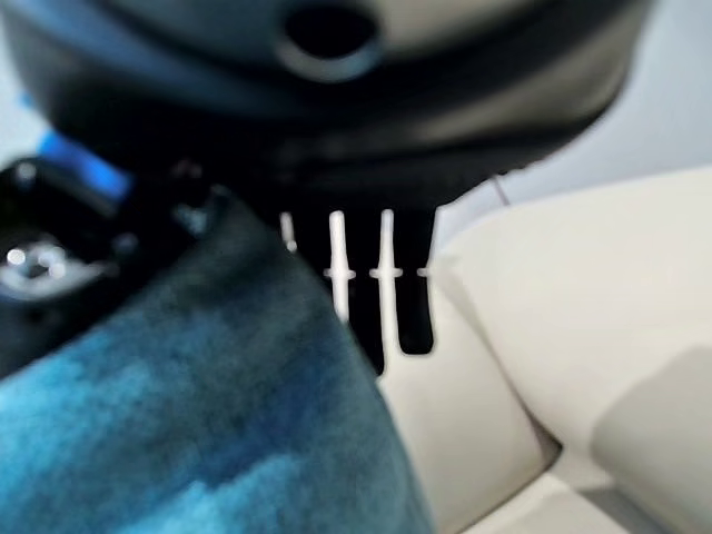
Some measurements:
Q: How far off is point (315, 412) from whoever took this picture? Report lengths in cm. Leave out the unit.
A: 6.5
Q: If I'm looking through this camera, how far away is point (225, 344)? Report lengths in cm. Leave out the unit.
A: 6.2
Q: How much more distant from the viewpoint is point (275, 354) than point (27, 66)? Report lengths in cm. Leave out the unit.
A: 2.4
